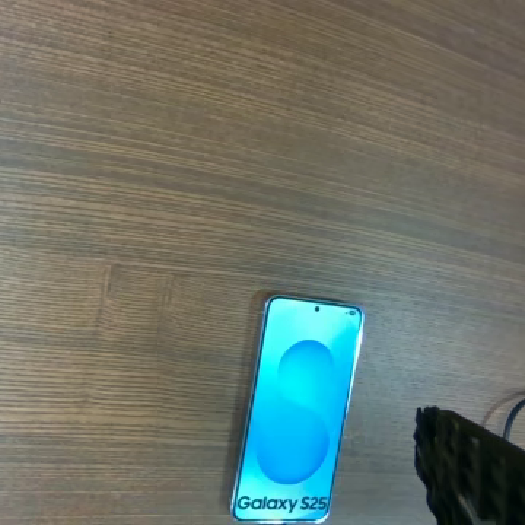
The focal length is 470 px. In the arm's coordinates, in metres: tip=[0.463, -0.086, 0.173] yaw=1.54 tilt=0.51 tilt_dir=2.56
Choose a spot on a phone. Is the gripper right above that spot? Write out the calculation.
Phone: at (312, 327)
Going straight down, the gripper lands at: (111, 311)
Gap right in the picture ≈ 0.126 m
Gap up in the picture ≈ -0.012 m
Picture right, in the arm's axes = (cos(yaw), sin(yaw)) = (cos(1.54), sin(1.54)) = (0.031, 1.000)
Picture up, in the arm's axes = (-sin(yaw), cos(yaw)) = (-1.000, 0.031)
Move = gap right · picture right + gap up · picture up = 0.126 · (0.031, 1.000) + (-0.012) · (-1.000, 0.031) = (0.016, 0.126) m
Target = tip + move = (0.463, -0.086) + (0.016, 0.126) = (0.479, 0.040) m
Length of the move = √(0.016² + 0.126²) = 0.127 m
Lined up (within 0.02 m)? 0.127 ≥ 0.02, so no
